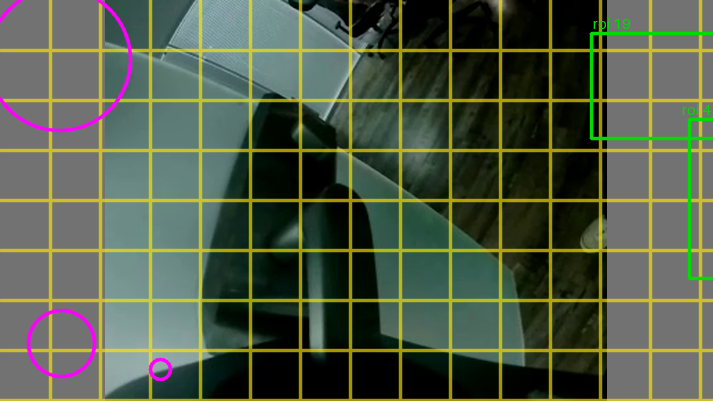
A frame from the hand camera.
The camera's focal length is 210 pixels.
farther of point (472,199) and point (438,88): Point (438,88).
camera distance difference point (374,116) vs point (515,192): 1.14 m.
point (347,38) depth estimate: 2.48 m.
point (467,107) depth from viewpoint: 1.24 m.
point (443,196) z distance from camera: 1.17 m.
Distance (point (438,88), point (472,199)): 0.95 m.
